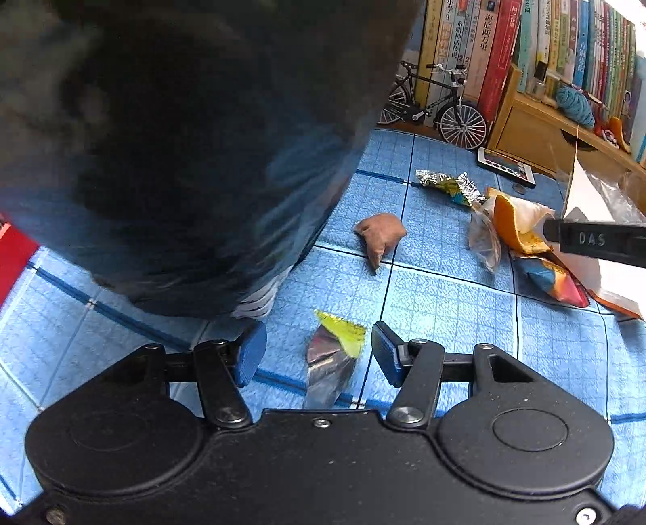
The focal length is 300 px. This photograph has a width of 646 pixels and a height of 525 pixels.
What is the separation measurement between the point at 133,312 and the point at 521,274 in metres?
0.324

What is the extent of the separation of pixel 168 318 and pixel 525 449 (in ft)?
0.703

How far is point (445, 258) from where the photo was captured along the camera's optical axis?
0.763 feet

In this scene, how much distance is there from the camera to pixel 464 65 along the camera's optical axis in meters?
0.295

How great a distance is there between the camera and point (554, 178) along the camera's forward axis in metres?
0.324

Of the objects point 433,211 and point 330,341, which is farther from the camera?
point 433,211

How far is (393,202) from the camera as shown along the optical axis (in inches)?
10.74

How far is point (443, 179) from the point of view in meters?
0.272

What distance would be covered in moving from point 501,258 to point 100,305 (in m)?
0.344

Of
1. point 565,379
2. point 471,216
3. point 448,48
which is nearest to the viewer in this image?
point 565,379

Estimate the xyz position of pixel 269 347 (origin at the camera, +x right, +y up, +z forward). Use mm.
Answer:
(-33, -58, 185)

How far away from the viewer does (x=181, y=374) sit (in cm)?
8.4

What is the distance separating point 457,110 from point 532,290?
239mm

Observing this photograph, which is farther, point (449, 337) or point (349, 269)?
point (349, 269)

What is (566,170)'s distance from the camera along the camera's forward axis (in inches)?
12.21

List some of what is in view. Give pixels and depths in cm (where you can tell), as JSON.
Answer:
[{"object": "black bin", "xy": [181, 141]}, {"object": "yellow-and-silver wrapper", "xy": [335, 355], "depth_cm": 17.5}, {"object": "blue mat", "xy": [444, 303], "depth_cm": 20.7}]

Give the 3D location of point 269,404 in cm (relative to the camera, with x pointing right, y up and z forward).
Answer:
(-3.1, -8.9, 16.3)

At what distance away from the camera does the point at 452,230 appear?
25.4 cm
